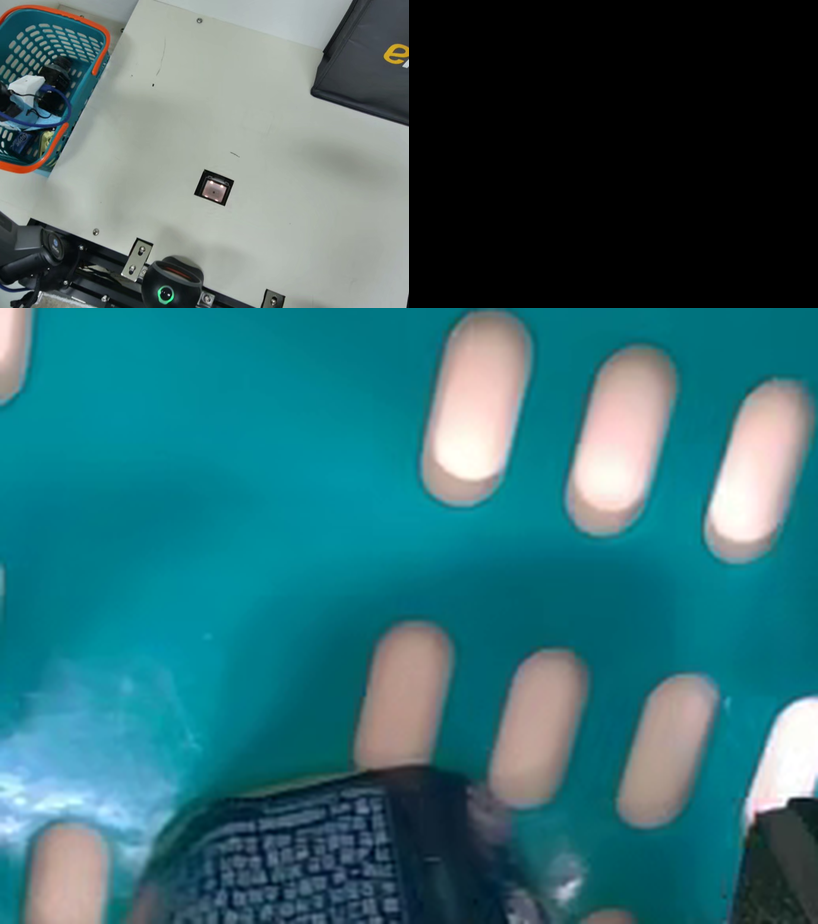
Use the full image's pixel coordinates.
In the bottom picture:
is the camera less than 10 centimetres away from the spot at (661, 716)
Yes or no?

No.

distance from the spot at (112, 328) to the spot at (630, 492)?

6.3 centimetres.

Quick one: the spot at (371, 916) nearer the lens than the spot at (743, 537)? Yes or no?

Yes.

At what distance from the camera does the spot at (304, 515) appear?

14.8 centimetres.

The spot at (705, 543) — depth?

15.5 centimetres.

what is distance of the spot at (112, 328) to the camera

14.0 centimetres.

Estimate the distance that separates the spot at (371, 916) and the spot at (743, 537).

6.9 centimetres.

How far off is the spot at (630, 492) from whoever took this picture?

15.2 centimetres.

